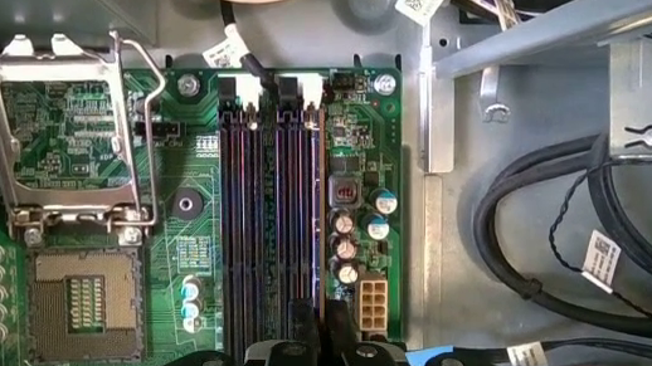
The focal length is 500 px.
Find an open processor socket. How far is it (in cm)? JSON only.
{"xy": [84, 299], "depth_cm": 18.4}
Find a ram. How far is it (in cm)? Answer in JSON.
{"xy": [314, 216], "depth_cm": 17.8}
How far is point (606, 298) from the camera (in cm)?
20.3
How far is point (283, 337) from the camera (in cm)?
18.2
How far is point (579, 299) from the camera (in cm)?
20.4
